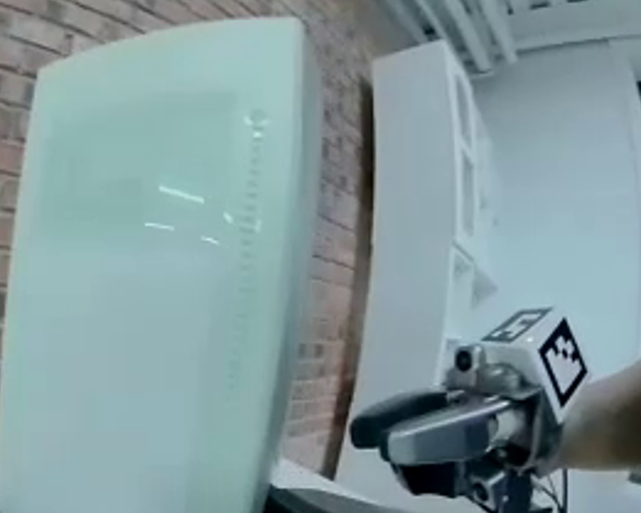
**Question:** Need the closer of pixel <345, 82> and the box at <146, 327> to the camera. Return JSON.
**Answer:** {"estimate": "box at <146, 327>"}

**Question:** Who's farther from the camera here, pixel <3, 148> or pixel <320, 317>? Return JSON.
**Answer:** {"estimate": "pixel <320, 317>"}

**Question:** Find the real distance, not the image one, between the box at <146, 327> and pixel <126, 398>. In centimetres, please. Return JSON.
**Answer:** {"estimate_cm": 1.3}

**Question:** Please estimate how far pixel <352, 332> lies from pixel <3, 148>. In centimetres, please. Return JSON.
**Answer:** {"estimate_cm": 114.3}

